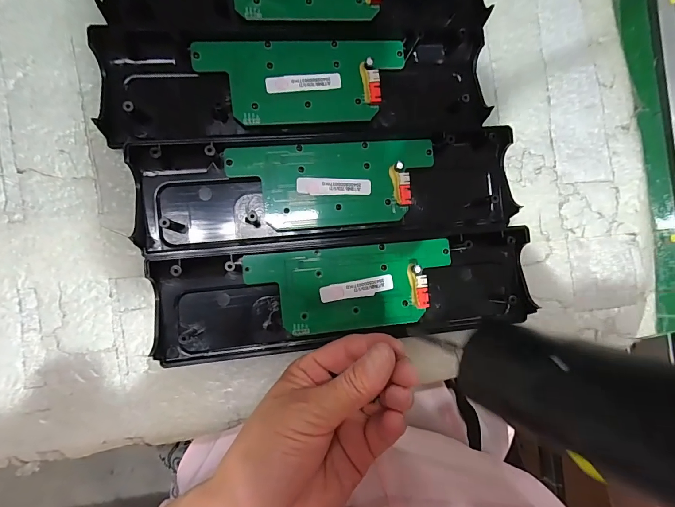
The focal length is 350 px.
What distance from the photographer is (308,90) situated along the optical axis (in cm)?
23.2

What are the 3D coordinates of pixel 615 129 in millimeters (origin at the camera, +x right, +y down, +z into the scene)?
(217, -97, 275)

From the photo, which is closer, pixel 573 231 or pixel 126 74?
pixel 126 74

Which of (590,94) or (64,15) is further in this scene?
(590,94)

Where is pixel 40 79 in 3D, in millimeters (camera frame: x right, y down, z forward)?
(-185, -109, 219)

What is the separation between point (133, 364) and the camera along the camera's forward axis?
0.22m

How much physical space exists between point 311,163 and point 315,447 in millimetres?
165

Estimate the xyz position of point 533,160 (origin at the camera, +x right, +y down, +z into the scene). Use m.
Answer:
(0.147, -0.070, 0.265)

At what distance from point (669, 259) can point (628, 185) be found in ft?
0.24

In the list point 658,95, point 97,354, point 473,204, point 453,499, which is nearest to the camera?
point 453,499

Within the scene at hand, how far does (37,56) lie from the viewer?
22.0 centimetres

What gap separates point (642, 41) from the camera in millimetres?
291

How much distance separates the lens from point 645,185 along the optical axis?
0.910ft

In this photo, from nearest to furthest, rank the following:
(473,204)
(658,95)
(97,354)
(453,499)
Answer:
(453,499)
(97,354)
(473,204)
(658,95)

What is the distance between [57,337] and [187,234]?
99 mm

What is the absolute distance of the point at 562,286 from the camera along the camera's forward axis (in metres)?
0.26

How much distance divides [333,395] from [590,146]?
0.885ft

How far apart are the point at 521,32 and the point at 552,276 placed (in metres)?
0.18

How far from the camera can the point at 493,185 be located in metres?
0.26

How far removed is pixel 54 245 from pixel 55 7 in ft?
0.49

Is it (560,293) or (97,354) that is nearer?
(97,354)

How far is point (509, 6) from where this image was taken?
262 millimetres

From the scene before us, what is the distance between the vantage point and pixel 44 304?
0.711 ft
